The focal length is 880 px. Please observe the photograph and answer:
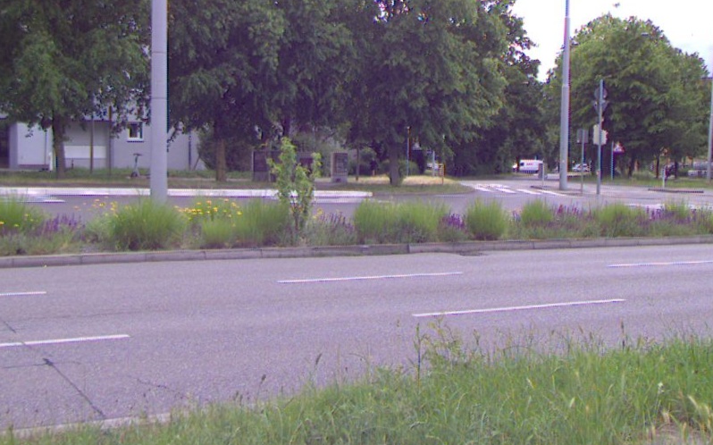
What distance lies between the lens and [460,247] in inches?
634

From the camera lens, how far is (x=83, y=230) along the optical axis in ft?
48.7

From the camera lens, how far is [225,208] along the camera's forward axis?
15.6 meters

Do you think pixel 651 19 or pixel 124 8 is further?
pixel 651 19

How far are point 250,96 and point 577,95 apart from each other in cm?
3860

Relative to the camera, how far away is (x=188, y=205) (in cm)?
1625

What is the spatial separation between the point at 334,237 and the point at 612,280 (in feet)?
18.6

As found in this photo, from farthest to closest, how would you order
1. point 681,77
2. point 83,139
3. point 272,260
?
point 681,77, point 83,139, point 272,260

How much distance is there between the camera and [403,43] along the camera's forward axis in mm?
35017

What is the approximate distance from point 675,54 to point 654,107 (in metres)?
8.59

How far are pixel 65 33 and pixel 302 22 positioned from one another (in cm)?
878

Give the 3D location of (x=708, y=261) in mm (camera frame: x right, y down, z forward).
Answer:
(5640, 592, 14347)

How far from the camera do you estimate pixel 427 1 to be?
114 feet

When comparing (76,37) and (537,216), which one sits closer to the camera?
(537,216)

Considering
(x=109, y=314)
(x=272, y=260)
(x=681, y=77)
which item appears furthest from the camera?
(x=681, y=77)

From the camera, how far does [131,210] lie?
14.5 meters

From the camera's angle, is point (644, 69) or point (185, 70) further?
point (644, 69)

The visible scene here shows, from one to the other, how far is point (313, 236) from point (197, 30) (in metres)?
18.8

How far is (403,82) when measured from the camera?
116 ft

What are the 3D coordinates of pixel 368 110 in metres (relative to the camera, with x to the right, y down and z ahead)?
(0.51, -4.86, 39.28)

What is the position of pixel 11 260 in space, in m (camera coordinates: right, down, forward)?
(-5.04, 0.53, 12.78)

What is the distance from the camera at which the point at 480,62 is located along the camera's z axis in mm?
39705

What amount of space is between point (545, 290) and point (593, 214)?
972 cm
